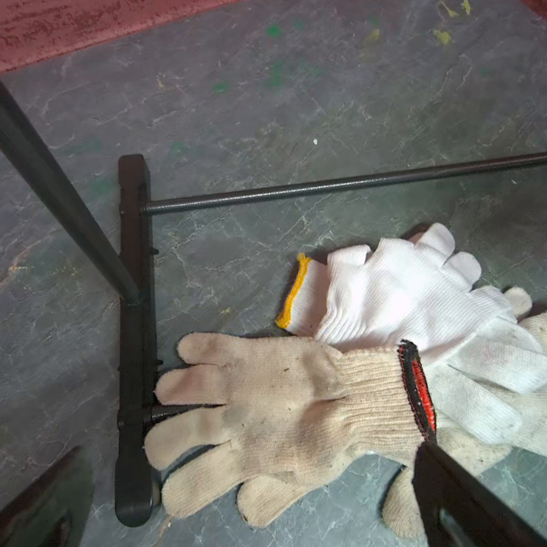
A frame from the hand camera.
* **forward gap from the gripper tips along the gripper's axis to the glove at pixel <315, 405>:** 122mm.
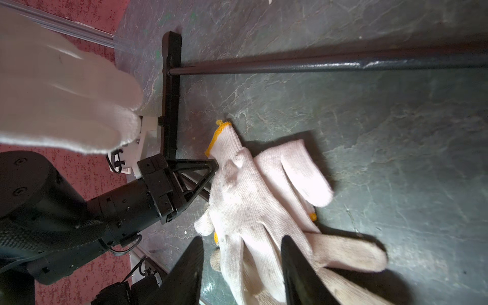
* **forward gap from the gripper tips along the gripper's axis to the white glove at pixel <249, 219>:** 66mm.
